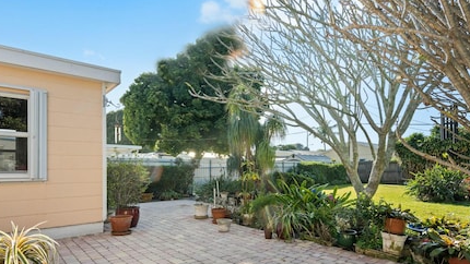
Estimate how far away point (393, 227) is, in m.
4.20
